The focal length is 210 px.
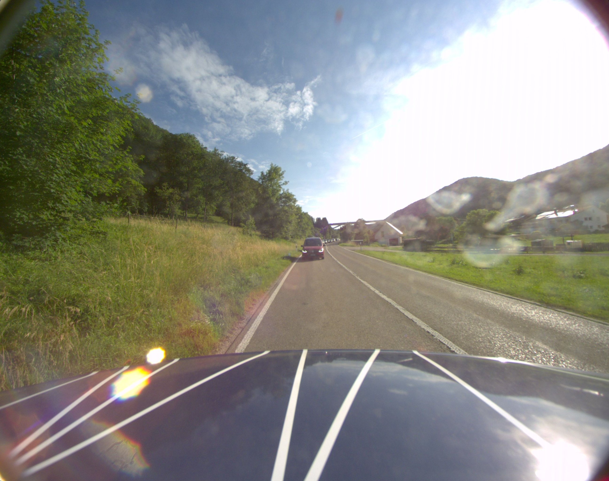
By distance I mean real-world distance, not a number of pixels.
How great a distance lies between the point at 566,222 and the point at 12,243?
4632 inches

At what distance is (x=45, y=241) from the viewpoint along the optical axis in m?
5.71

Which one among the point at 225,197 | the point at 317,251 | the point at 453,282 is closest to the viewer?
the point at 453,282

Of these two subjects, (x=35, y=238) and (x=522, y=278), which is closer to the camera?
(x=35, y=238)

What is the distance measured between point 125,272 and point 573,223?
111466 millimetres

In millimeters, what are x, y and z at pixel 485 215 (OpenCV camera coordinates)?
(40426, -6293, 48188)

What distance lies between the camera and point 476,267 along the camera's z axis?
463 inches

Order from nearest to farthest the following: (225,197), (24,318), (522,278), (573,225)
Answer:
1. (24,318)
2. (522,278)
3. (225,197)
4. (573,225)

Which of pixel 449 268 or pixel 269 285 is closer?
pixel 269 285

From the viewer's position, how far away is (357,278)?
8.87 metres

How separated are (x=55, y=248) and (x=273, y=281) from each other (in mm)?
6328

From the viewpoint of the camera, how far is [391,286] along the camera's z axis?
728 centimetres

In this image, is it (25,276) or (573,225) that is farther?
(573,225)

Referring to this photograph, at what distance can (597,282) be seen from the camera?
815 centimetres

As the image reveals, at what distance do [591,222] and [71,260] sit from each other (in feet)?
403

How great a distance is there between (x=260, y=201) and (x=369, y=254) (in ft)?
69.3

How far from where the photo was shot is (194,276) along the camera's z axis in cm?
625

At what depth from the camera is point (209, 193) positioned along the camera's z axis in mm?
50565

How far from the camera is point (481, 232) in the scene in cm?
4699

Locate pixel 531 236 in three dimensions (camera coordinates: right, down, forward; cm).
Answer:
(6416, -178, 6072)

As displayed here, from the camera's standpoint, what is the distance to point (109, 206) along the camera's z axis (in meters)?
6.94

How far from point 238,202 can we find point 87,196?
50.1 metres

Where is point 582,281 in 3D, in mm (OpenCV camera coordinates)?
(11034, 1543, 8513)
